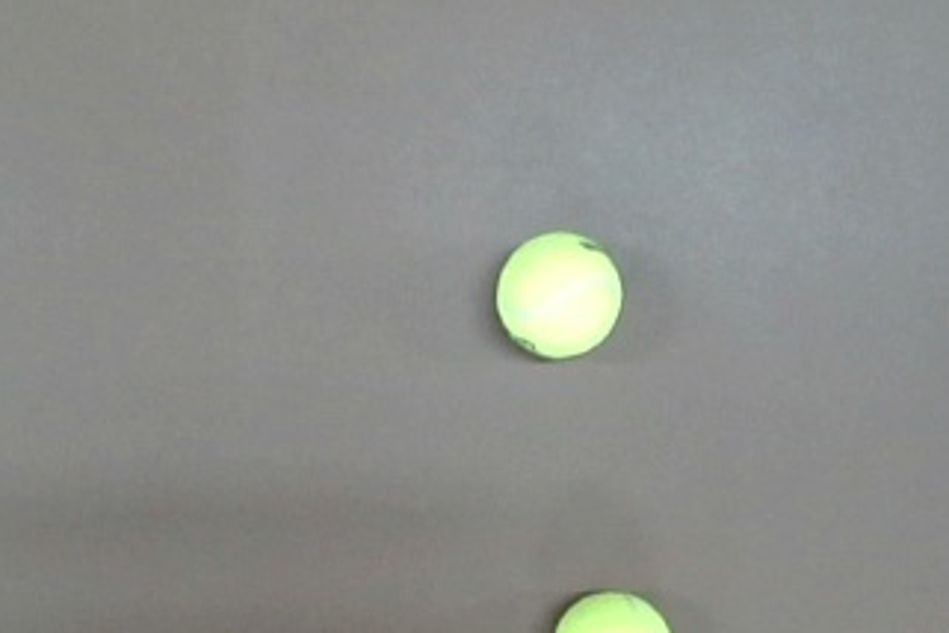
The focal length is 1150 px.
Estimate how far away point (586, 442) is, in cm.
66.6
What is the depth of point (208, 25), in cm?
63.9
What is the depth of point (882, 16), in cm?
62.8
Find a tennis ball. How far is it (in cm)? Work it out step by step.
Location: (557, 297)
Endpoints: (532, 349), (588, 238)
Span in the image = sqrt((588 - 532)^2 + (349 - 238)^2) = 124 px
Actual span ≈ 6.5 cm
Depth = focal length * actual span / span in the image = 1150 * 6.5 / 124 = 60.3 cm
